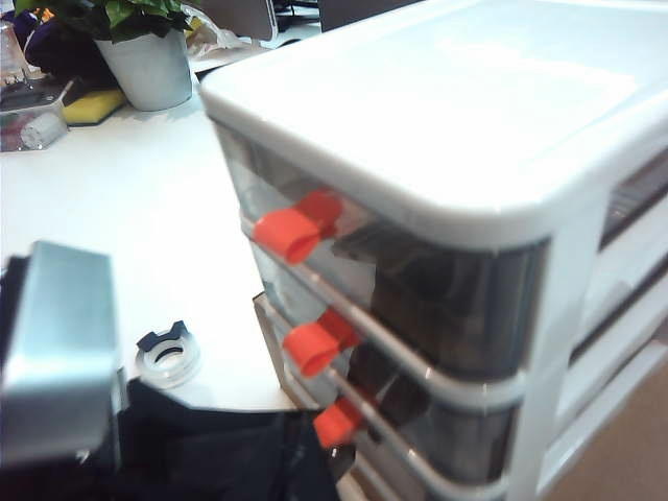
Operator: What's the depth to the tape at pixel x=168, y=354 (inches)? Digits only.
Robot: 15.7
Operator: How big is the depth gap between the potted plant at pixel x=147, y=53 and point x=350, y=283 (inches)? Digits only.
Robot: 26.4
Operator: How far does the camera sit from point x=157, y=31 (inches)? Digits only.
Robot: 31.0
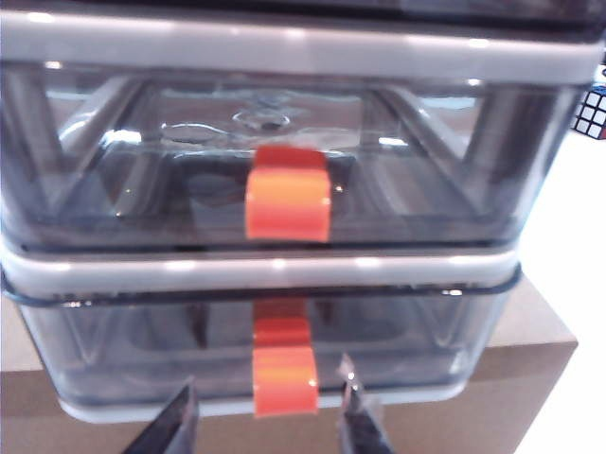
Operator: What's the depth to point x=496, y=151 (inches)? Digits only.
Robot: 4.3
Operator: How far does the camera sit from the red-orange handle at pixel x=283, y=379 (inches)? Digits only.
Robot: 4.4
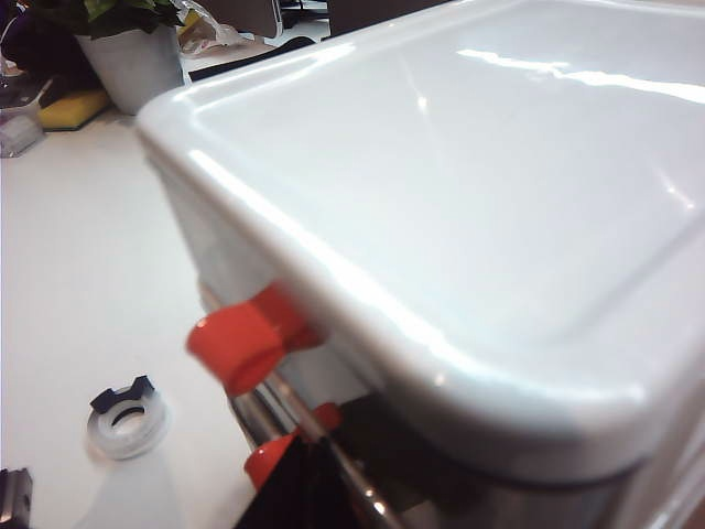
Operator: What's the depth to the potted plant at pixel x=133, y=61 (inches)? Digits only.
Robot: 30.8
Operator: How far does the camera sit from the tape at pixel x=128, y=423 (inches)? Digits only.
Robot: 13.9
